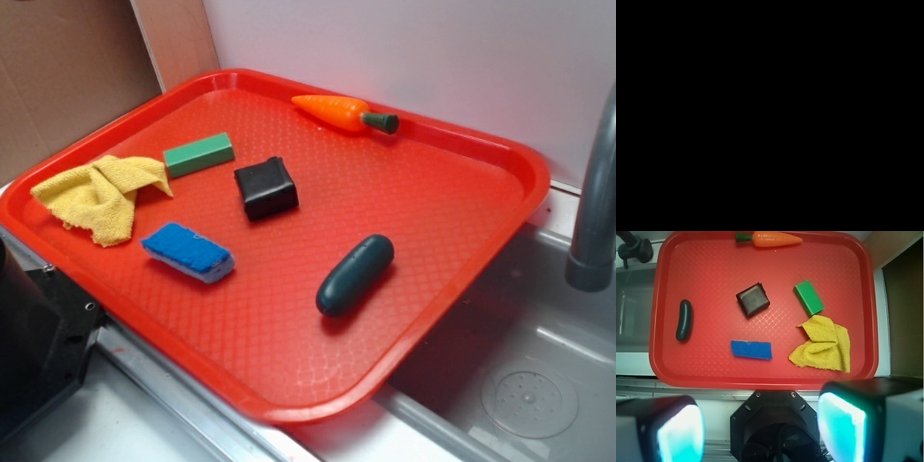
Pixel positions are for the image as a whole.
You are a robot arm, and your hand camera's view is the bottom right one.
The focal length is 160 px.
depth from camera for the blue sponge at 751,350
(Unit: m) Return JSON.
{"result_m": 0.281}
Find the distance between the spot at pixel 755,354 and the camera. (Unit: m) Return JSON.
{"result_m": 0.280}
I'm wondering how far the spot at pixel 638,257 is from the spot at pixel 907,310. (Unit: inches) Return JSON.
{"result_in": 20.3}
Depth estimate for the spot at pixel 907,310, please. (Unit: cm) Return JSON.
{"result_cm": 26.6}
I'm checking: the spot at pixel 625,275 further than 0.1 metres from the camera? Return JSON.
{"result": true}
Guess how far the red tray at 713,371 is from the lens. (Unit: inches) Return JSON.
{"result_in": 11.3}
